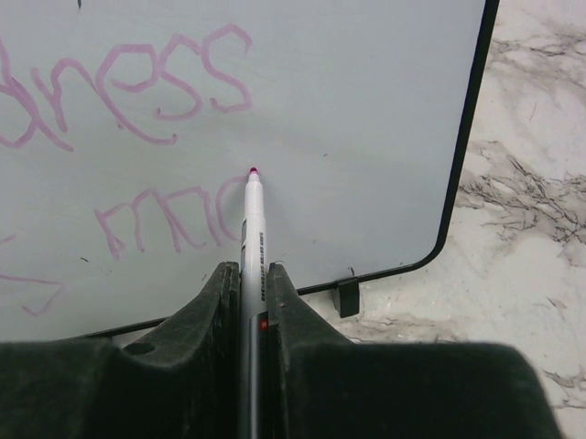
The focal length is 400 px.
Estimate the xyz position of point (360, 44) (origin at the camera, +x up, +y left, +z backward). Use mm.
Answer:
(68, -26, -157)

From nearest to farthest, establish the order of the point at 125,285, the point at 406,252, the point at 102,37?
the point at 102,37 → the point at 125,285 → the point at 406,252

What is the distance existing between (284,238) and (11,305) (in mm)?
152

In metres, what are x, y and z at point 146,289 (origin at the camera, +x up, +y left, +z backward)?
(-0.039, 0.081, -0.215)

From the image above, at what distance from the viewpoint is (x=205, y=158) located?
0.174 meters

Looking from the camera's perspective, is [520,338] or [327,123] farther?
[520,338]

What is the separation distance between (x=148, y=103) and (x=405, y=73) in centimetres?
10.5

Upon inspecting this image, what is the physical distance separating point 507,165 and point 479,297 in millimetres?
108

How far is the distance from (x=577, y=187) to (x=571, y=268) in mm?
66

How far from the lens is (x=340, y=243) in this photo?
221 millimetres

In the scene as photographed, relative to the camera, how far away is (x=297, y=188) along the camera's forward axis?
19.4 centimetres

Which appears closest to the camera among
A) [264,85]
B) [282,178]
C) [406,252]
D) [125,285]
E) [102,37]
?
[102,37]

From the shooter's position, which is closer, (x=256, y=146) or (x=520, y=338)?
(x=256, y=146)

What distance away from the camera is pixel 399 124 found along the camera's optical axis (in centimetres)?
18.2

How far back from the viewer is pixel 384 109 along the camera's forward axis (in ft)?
0.577

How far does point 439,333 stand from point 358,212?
0.410ft

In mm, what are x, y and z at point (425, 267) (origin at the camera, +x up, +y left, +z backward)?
(-34, -94, -289)

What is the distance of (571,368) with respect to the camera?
0.282m

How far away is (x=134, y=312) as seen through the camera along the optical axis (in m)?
0.223

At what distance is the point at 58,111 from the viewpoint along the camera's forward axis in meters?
0.149

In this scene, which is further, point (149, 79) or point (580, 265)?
point (580, 265)

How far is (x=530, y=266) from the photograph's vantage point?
0.978 feet

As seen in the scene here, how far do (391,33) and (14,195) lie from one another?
172 mm
